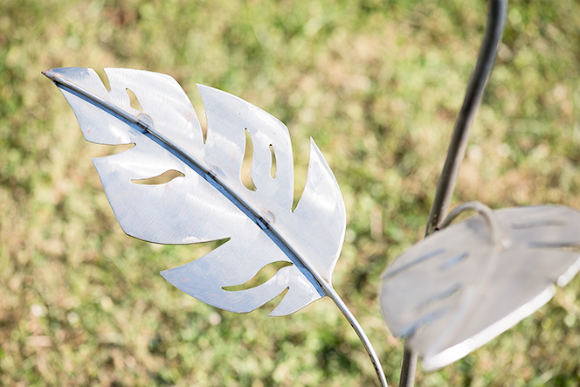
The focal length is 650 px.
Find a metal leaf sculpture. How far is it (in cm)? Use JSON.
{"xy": [210, 186], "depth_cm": 55.6}
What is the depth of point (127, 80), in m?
0.547
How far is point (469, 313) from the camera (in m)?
0.436
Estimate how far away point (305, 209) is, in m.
0.563
